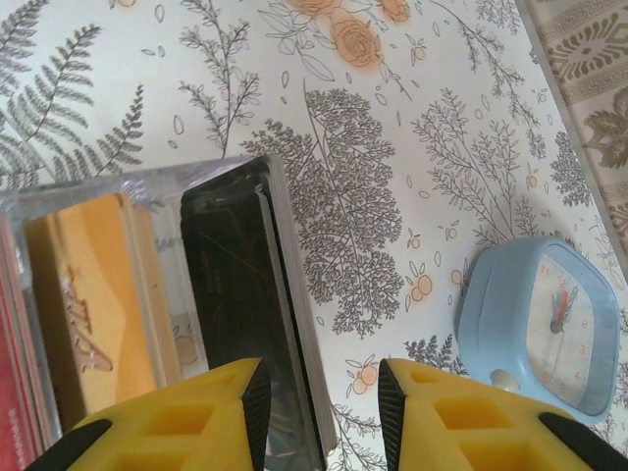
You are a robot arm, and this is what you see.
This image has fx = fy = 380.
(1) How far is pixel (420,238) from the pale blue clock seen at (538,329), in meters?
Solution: 0.080
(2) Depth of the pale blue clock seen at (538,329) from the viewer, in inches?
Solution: 8.2
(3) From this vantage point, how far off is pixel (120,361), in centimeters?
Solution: 11.0
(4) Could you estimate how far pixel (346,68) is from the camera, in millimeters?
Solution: 210
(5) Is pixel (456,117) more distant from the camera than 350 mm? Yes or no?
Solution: No.
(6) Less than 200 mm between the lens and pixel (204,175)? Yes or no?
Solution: Yes.
